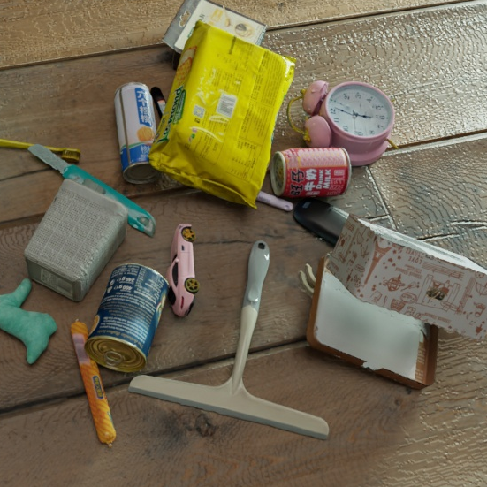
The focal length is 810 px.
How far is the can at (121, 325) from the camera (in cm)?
97.0
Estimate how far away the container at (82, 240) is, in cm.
100.5
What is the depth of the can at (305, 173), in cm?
110.0
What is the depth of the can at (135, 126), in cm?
110.6
